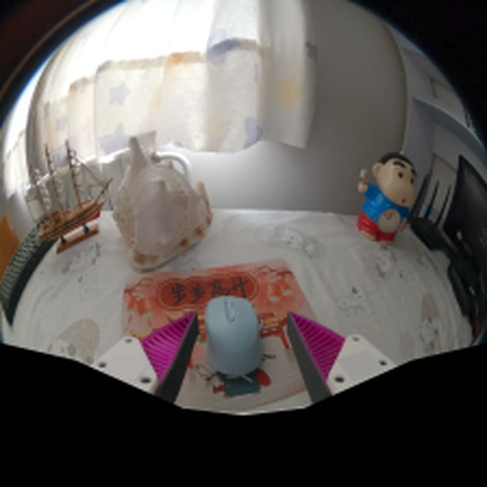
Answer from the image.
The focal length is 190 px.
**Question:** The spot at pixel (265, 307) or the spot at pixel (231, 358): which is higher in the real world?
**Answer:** The spot at pixel (231, 358).

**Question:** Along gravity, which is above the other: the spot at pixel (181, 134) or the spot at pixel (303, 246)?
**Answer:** The spot at pixel (181, 134).

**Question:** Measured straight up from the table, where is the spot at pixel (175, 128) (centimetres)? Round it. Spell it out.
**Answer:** Sixteen centimetres.

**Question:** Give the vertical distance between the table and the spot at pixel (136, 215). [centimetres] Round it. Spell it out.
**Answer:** Eight centimetres.

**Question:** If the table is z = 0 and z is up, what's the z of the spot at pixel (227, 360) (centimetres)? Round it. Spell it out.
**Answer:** Four centimetres.

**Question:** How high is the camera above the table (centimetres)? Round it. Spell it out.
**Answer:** Twenty-two centimetres.

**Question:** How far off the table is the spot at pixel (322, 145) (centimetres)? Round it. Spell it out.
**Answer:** Thirteen centimetres.

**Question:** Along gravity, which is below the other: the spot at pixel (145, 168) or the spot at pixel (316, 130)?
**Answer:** The spot at pixel (145, 168).

